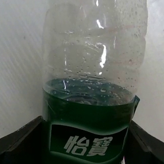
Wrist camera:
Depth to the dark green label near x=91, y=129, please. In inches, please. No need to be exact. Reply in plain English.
It's roughly 4 inches from the lens.

